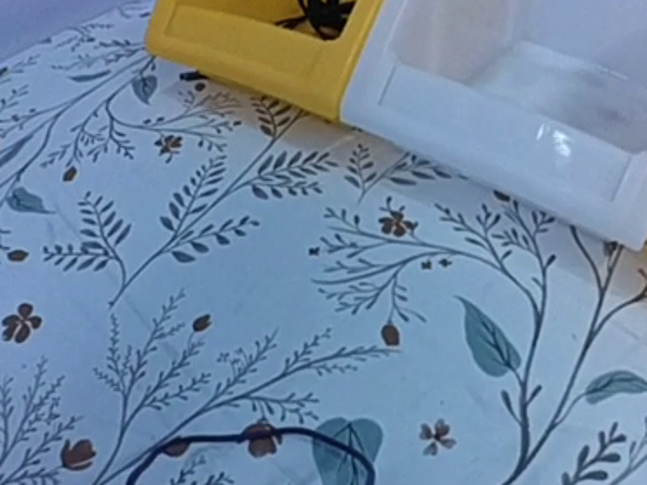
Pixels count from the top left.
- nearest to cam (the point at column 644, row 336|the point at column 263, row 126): the point at column 644, row 336
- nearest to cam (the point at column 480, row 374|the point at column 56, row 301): the point at column 480, row 374
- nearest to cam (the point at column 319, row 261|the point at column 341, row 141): the point at column 319, row 261
